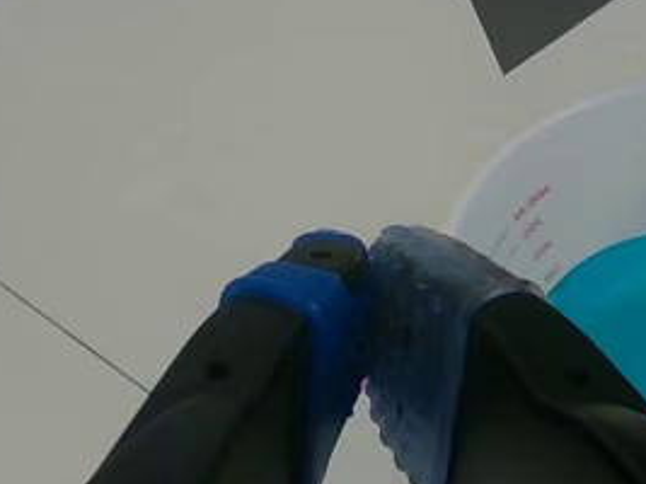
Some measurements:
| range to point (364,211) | 0.328 m. |
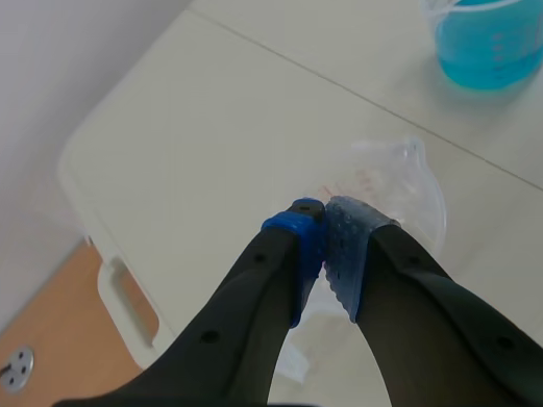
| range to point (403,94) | 0.326 m. |
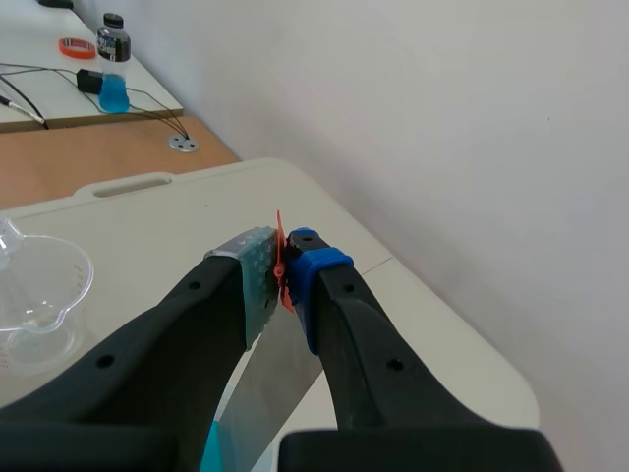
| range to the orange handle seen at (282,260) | 0.128 m. |
